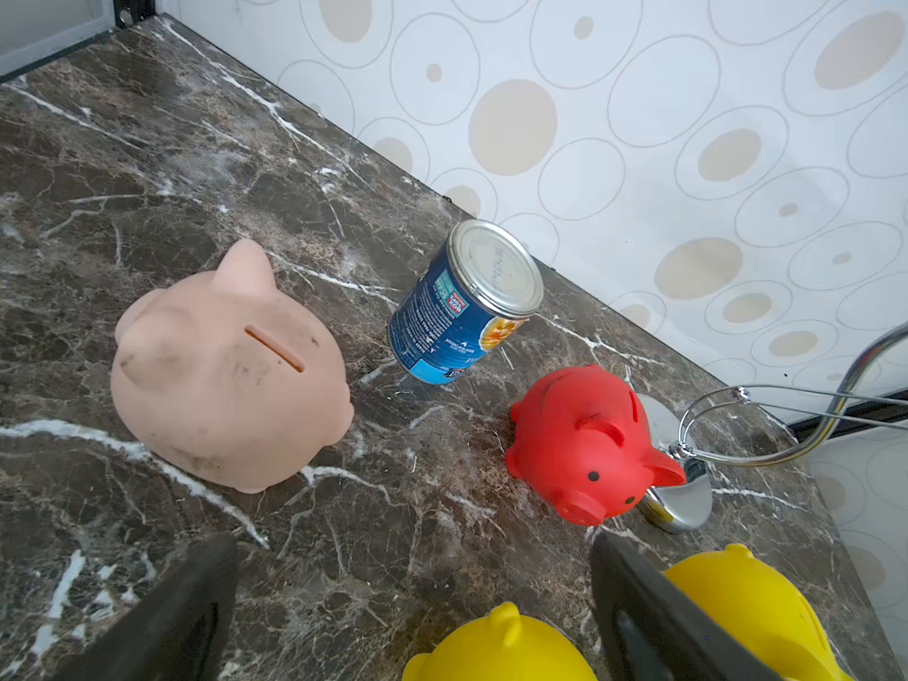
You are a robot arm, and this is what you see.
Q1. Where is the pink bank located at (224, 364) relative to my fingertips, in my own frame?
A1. Left: 8.2 cm; up: 0.3 cm; forward: 8.2 cm

